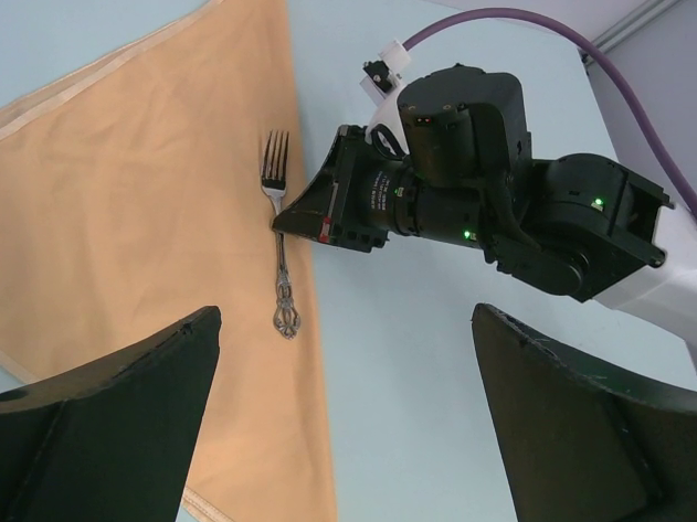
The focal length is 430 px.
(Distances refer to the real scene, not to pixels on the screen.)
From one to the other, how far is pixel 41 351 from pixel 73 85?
0.609 ft

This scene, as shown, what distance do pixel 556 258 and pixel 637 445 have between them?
20.4 centimetres

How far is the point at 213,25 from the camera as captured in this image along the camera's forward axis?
14.73 inches

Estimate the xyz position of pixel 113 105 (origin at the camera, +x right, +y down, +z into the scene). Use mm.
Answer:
(-172, -114, 314)

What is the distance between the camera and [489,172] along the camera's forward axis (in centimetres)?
24.9

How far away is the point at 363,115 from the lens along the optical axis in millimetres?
448

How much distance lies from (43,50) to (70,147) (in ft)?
0.253

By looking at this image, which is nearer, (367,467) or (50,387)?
(50,387)

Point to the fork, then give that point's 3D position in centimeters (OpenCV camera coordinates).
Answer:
(277,244), at (-5.8, -1.4, 35.8)

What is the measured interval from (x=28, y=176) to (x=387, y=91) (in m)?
0.256

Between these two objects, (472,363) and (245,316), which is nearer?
(245,316)

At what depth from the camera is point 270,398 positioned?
32.1 cm

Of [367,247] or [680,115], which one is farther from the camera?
[680,115]

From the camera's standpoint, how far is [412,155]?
0.889 feet

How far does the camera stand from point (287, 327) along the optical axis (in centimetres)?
34.2

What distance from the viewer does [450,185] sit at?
0.268m

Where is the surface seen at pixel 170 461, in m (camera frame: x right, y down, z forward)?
(-0.045, 0.050, 0.107)

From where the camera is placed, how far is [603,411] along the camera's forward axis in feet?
0.239
